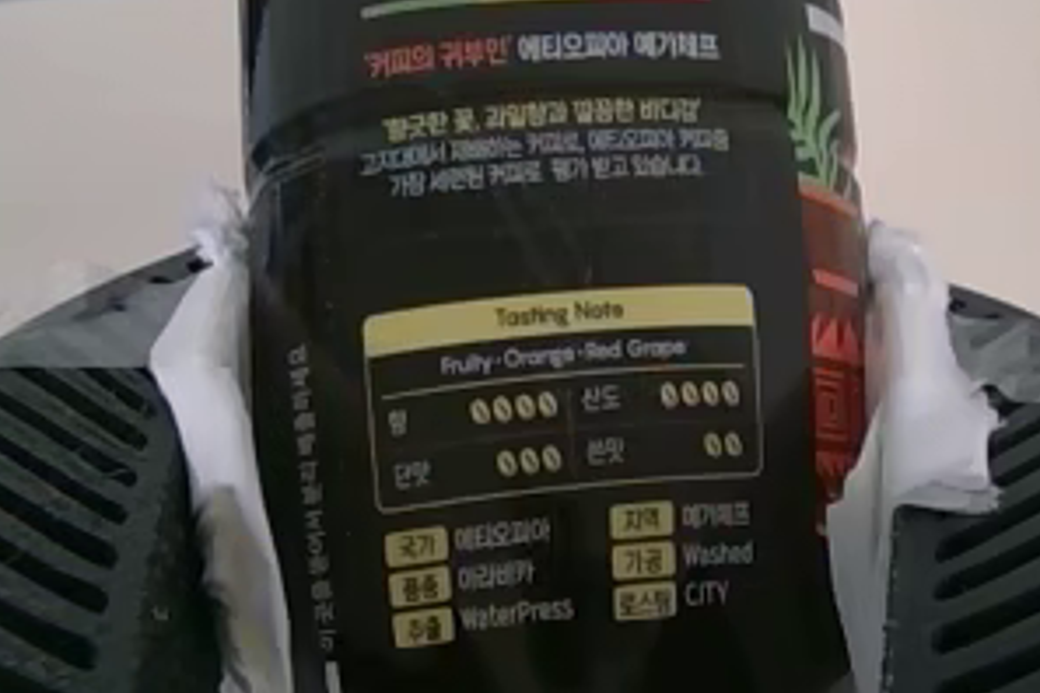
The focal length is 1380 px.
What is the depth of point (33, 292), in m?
0.397
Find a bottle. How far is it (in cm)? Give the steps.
Pixel: (558, 225)
Endpoints: (250, 155), (852, 138)
Size in pixels = √((852 − 250)² + (155 − 138)²) = 602 px
Physical size ≈ 5.0 cm
Distance from the camera = focal length × physical size / size in pixels = 1380 × 5.0 / 602 = 11.5 cm
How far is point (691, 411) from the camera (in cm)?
10.4
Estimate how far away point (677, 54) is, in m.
0.109
